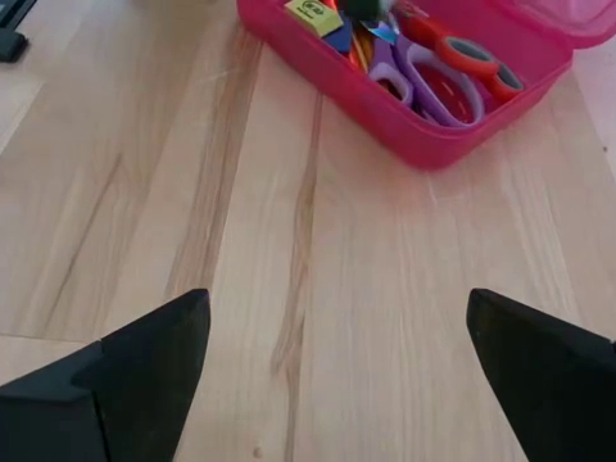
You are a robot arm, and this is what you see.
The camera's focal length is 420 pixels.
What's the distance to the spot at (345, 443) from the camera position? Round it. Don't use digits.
Seventeen centimetres.
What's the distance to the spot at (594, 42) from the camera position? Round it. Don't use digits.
Twenty-seven centimetres.
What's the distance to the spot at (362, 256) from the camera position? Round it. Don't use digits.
Twenty-two centimetres.
